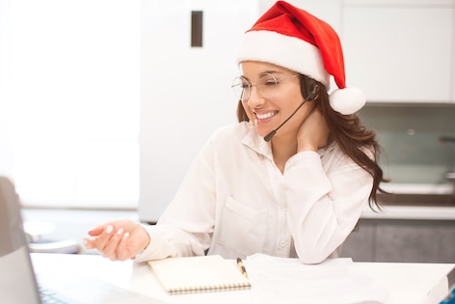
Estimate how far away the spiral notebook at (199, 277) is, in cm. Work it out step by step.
Endpoints: (155, 277), (244, 271)
Real size ≈ 18.7 cm
Apparent size = √((244 − 155)² + (277 − 271)²) = 89 px
Focal length ≈ 480 px
Depth = focal length × real size ÷ apparent size = 480 × 18.7 ÷ 89 = 100.9 cm
